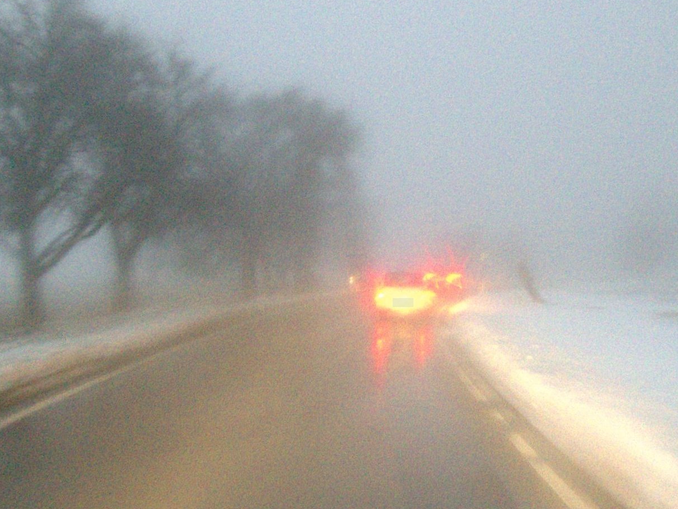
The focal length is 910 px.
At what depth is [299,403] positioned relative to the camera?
993cm

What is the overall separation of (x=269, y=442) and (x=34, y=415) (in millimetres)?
2974

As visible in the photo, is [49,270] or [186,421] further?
[49,270]

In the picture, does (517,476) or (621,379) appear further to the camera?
(621,379)

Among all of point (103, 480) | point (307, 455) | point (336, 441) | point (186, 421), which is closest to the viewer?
point (103, 480)

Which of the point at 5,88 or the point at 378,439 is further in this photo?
the point at 5,88

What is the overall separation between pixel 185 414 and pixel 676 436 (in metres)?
4.64

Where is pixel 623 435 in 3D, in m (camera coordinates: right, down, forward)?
(2.55, 1.54, 8.05)

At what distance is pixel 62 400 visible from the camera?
9.99 meters

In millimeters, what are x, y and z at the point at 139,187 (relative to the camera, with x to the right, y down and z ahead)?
(-4643, -1500, 21267)

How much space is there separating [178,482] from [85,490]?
2.18 ft

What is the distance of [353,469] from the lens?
22.2 ft

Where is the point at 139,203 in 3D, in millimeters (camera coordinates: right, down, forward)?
(-4619, -1130, 21080)

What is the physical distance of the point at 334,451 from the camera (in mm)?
7503

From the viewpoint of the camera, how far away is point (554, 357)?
15.2 meters

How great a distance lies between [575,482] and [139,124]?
52.5 feet

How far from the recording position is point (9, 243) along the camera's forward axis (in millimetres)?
23927

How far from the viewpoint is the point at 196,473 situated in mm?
6732

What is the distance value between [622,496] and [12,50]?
18.0 m

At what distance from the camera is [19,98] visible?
1967 centimetres

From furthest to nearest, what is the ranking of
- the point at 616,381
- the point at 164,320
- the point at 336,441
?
1. the point at 164,320
2. the point at 616,381
3. the point at 336,441

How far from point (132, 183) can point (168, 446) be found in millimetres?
15251

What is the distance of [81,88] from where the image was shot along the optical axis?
67.7ft
